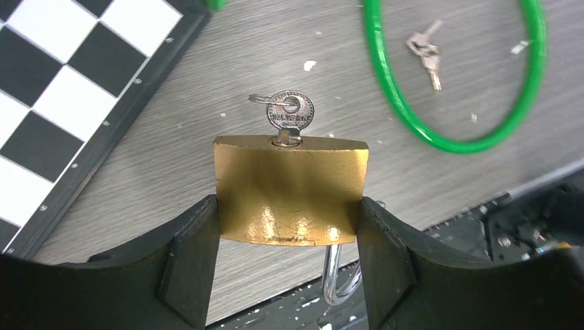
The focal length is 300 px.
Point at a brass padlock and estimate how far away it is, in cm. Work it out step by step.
Position in the image: (290, 175)
Endpoints: (290, 91), (290, 245)
Apparent span = 245 - 91 = 154 px
Actual span ~ 6.8 cm
Depth = focal length * actual span / apparent span = 300 * 6.8 / 154 = 13.2 cm
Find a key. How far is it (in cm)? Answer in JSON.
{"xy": [419, 40], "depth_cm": 26.9}
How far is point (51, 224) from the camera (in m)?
0.200
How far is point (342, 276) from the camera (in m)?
0.295
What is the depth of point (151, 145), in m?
0.227
